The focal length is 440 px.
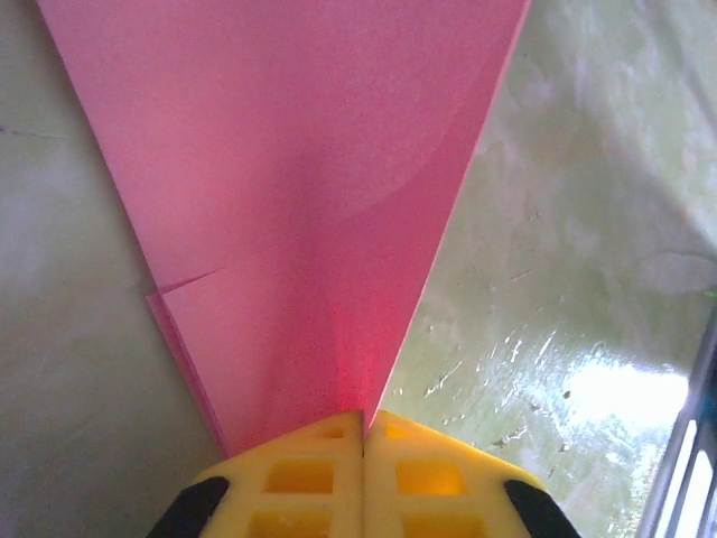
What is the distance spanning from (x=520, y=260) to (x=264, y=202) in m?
0.09

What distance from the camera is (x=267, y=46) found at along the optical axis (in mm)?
92

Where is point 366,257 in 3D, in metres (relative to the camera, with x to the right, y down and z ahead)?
(0.002, -0.003, 0.104)

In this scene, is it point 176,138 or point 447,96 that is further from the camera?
point 447,96

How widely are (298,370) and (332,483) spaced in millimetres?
27

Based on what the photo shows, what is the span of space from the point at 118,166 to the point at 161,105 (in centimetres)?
1.4

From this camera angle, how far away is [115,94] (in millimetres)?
74

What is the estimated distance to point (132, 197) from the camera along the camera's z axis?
0.07 metres

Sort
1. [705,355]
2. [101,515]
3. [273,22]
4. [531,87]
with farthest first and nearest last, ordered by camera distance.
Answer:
[705,355] > [531,87] > [273,22] > [101,515]

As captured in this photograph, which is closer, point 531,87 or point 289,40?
point 289,40

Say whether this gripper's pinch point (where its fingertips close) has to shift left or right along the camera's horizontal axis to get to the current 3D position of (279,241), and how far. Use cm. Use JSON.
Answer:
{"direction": "left", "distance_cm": 1.7}

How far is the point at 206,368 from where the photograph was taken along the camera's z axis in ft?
0.26

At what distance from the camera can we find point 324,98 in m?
0.10

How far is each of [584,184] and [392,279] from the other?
0.11 meters

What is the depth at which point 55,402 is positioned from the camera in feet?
0.22

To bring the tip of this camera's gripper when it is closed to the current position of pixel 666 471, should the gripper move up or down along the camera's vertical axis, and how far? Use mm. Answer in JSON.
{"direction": "down", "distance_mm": 62}

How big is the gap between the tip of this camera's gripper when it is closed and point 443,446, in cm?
2.5

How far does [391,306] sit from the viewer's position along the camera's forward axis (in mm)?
107

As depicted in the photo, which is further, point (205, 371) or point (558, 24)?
point (558, 24)

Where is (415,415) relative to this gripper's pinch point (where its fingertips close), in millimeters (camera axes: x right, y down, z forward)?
(13, 7, 15)

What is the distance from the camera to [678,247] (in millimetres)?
228

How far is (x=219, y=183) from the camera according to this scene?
84mm

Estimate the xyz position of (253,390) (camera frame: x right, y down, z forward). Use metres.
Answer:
(-0.020, 0.024, 0.085)

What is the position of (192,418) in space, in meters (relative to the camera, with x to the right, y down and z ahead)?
(-0.030, 0.027, 0.078)

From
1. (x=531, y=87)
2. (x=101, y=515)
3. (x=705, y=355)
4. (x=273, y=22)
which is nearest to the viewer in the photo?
(x=101, y=515)

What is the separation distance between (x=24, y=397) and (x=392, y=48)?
0.11m

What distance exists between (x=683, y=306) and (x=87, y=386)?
26.3 centimetres
